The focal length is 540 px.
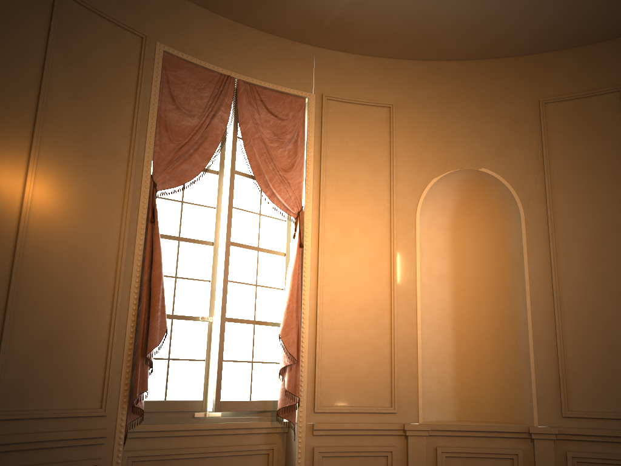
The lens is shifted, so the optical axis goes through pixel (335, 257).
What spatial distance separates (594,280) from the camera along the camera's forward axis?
4.48 meters

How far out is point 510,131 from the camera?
16.3 feet

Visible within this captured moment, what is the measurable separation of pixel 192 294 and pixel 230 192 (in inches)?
35.2

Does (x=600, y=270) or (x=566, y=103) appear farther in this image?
(x=566, y=103)

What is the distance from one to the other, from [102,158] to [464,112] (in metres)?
3.22

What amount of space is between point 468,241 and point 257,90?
243cm

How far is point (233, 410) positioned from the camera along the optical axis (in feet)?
13.7

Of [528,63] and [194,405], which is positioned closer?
[194,405]

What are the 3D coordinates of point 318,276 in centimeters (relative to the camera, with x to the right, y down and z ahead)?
(-14, 16, 454)

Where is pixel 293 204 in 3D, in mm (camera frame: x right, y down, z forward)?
(-363, -462, 4635)

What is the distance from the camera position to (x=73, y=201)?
3538mm

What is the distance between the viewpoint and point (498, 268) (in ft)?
16.6

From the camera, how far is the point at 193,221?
438cm

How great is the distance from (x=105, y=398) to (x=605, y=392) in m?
3.73

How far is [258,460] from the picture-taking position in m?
4.30

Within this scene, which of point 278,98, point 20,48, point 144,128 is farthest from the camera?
point 278,98

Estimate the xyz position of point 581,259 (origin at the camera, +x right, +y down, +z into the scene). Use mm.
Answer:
(2084, 13, 4558)

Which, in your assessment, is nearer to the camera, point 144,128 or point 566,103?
point 144,128

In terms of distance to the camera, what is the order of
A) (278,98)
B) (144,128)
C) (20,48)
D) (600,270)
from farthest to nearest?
(278,98) > (600,270) > (144,128) > (20,48)

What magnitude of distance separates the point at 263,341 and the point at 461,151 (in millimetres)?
2494

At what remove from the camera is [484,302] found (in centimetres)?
508

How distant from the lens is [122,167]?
3.84 metres

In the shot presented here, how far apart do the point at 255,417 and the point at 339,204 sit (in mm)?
1933
